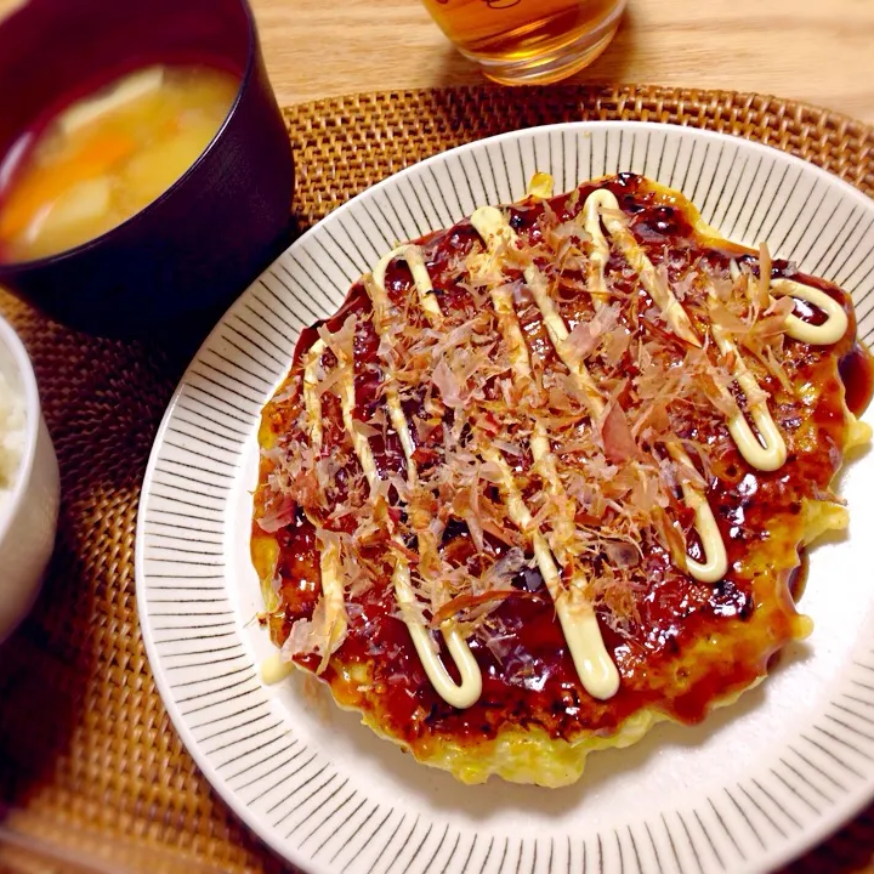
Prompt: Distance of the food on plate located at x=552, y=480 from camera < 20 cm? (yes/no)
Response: no

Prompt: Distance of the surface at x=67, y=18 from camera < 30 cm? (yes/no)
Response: no

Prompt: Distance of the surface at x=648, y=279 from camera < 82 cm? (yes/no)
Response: yes

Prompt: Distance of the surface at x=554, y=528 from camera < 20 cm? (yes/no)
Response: no

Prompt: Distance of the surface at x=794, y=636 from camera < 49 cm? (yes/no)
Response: yes

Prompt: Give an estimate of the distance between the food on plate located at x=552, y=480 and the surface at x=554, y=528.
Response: 1.4 cm

